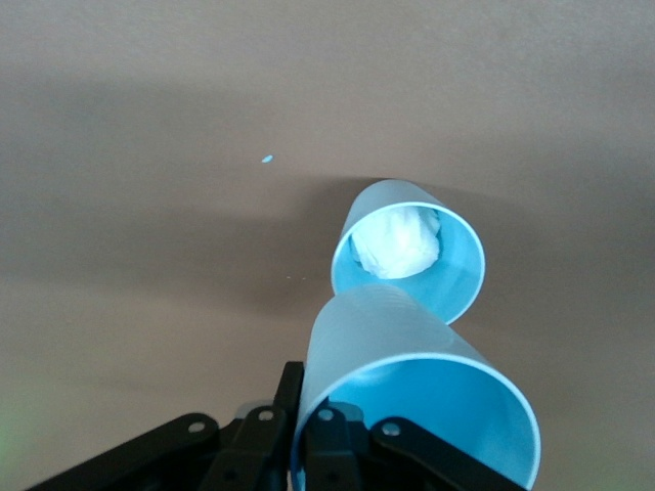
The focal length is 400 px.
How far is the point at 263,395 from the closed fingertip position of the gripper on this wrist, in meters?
0.20

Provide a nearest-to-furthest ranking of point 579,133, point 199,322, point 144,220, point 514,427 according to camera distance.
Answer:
point 514,427
point 579,133
point 144,220
point 199,322

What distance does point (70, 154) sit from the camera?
264 millimetres

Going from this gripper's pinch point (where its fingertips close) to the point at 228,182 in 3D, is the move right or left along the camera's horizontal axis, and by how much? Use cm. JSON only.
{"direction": "left", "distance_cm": 5.9}

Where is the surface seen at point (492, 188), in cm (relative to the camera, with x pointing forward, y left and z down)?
(26.2, -10.7, -4.1)

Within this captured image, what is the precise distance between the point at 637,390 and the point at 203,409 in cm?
37.3

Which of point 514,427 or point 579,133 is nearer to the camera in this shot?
point 514,427

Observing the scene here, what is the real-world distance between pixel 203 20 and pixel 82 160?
124mm

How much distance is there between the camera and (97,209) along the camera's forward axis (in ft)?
0.92

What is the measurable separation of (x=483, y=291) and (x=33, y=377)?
0.39m

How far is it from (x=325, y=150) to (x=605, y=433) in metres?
0.35

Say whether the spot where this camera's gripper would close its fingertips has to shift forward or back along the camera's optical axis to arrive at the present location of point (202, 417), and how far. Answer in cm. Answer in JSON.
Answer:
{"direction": "back", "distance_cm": 5.1}

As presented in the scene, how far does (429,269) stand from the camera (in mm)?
254

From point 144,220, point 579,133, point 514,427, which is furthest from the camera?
point 144,220

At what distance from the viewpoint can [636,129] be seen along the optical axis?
0.24 m

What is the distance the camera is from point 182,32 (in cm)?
23.0

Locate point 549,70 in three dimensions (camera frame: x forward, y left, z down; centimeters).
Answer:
(23.1, -12.8, -10.6)

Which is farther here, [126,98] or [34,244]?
[34,244]

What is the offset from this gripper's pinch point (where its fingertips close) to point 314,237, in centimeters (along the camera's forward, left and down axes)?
(11.8, 0.1, -7.1)

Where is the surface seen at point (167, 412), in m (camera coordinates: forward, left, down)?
(0.361, 0.150, 0.149)

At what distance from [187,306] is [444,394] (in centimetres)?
21.5

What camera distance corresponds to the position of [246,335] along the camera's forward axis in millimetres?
321

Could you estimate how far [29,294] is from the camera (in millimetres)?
313

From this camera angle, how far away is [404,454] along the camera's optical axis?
0.327 ft

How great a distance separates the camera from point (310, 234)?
0.28 meters

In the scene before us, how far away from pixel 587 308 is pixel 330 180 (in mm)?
217

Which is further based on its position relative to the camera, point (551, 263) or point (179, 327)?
point (179, 327)
